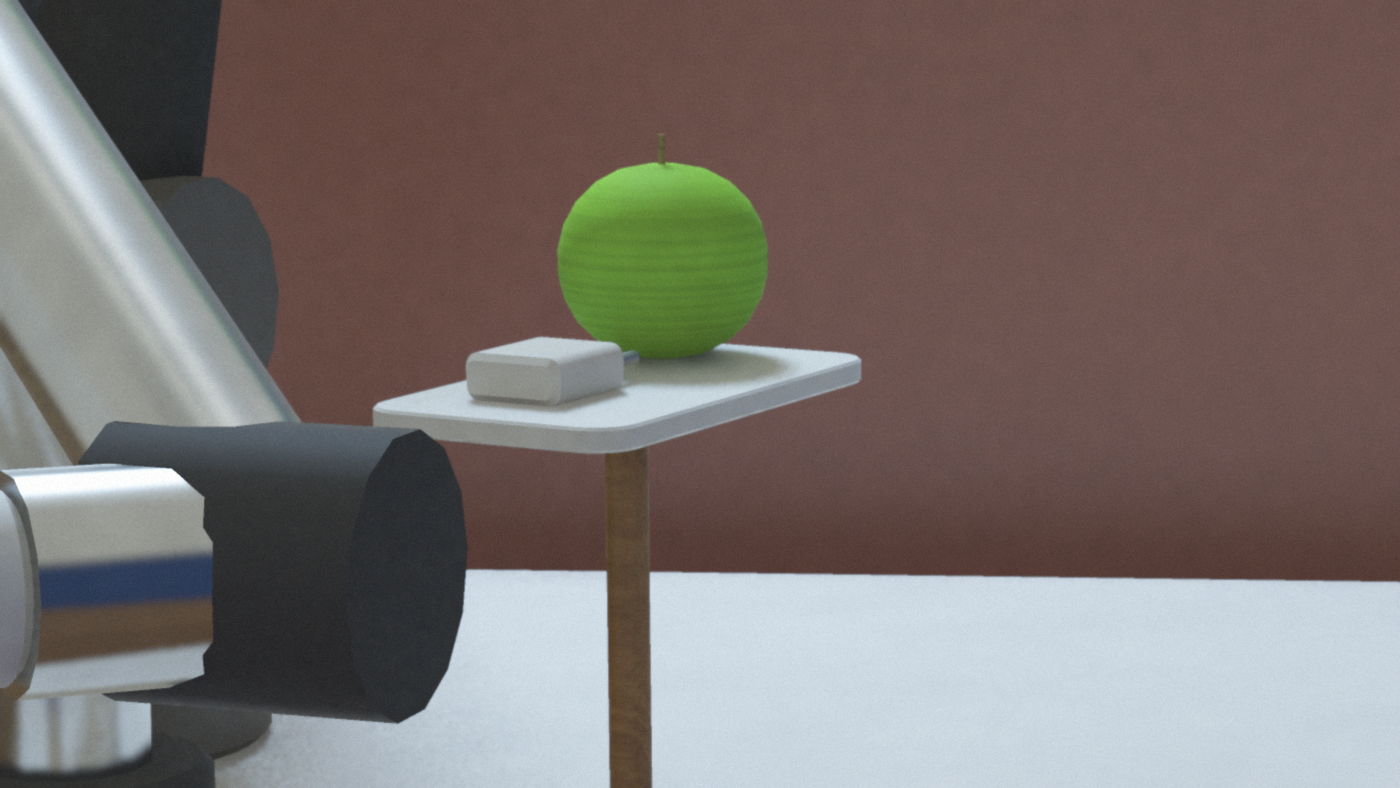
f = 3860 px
<question>Guess how far the charger near <546, 371> is from the lens. (in feet) A rough figure will do.</question>
<answer>4 feet</answer>
<question>Is distance camera to point <1215, 356> smaller than 3.7 feet? Yes or no?</question>
<answer>no</answer>
<question>Estimate how far from the lens point <288, 296> is. (in feet) A rough figure will do.</question>
<answer>6 feet</answer>
<question>For my depth test, please say which of point <645, 677> and point <766, 679> is the farther object.</question>
<answer>point <766, 679></answer>
<question>Would you say point <561, 405> is behind point <1179, 497>, depth-wise, from the camera's view? Yes or no?</question>
<answer>no</answer>
<question>the depth at point <366, 607>? (in feet) A rough figure will do.</question>
<answer>3 feet</answer>
